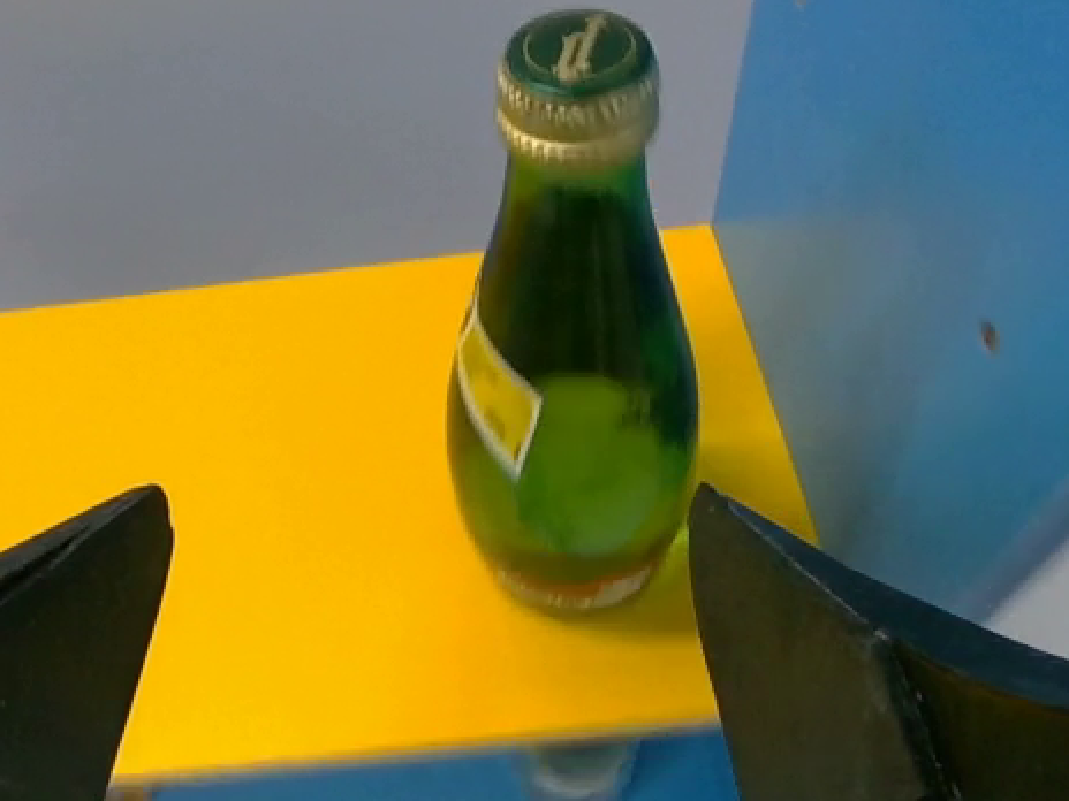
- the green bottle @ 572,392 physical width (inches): 1.9
